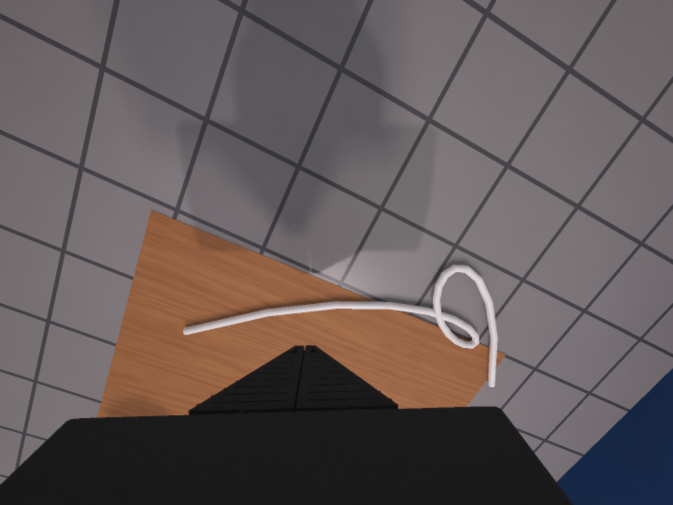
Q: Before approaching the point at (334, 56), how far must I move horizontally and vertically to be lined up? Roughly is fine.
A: Right by 2 centimeters and up by 14 centimeters.
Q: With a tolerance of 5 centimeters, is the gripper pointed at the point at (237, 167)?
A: Nope.
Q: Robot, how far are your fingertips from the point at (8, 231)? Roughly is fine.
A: 19 centimeters.
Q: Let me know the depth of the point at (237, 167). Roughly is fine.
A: 16 centimeters.
